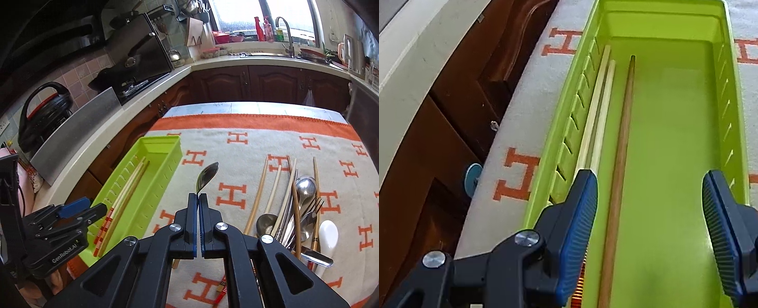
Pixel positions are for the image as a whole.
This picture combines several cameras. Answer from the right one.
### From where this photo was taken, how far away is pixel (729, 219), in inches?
3.3 inches

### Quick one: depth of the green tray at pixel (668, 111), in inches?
9.2 inches

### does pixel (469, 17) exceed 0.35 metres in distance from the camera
No

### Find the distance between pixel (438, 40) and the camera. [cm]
21.6 centimetres

